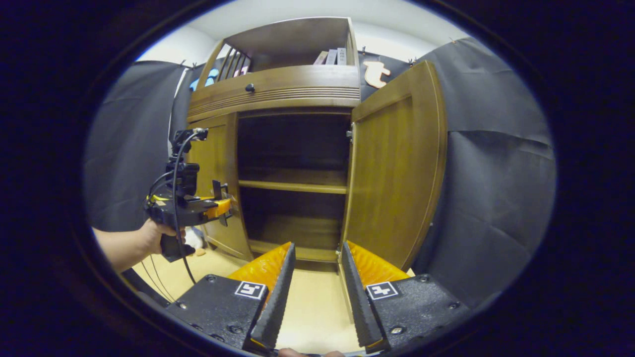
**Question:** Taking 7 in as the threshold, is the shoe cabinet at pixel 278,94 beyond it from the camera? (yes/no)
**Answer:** Yes

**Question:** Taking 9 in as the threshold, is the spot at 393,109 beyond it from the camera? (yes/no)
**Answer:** No

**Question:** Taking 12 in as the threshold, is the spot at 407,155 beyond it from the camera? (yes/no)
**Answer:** No

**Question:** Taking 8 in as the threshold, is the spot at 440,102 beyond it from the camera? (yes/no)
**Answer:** No

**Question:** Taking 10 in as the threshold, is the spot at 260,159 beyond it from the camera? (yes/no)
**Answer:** Yes

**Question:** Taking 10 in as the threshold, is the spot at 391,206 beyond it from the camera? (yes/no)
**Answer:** No

